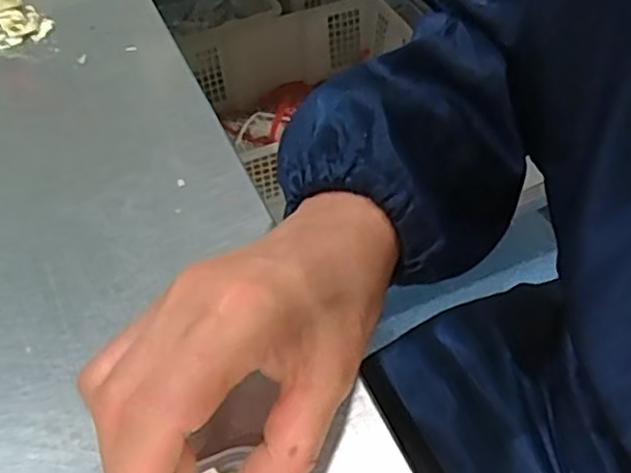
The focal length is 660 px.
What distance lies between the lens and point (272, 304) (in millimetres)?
220

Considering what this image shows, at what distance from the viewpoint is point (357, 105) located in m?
0.29

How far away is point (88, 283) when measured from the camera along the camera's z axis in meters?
0.35

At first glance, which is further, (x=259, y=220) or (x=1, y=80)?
(x=1, y=80)

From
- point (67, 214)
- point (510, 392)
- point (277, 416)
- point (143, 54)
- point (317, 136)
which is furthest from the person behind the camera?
point (143, 54)

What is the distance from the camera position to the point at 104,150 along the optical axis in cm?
41.4

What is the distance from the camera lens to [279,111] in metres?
1.31

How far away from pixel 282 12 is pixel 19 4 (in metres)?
0.84

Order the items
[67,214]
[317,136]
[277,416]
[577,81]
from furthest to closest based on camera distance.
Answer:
[67,214] → [317,136] → [277,416] → [577,81]

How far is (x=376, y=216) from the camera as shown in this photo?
270mm

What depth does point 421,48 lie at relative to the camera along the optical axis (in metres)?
0.33

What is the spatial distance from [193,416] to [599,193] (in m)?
0.16

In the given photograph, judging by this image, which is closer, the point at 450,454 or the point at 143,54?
the point at 450,454

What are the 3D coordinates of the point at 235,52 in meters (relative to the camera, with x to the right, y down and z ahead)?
(-0.157, -0.364, 1.295)

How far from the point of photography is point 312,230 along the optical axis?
0.26 metres

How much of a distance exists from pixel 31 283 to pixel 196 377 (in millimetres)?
180

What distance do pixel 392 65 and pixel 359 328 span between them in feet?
0.53

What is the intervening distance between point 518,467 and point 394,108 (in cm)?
23.8

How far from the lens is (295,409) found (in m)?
0.24

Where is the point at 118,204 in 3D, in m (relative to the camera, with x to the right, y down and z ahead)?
(-0.111, -0.019, 0.383)

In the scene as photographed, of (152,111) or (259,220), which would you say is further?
(152,111)

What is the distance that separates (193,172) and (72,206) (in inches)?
2.78

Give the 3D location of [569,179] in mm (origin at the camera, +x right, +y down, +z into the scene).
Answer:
(101, -23, 256)
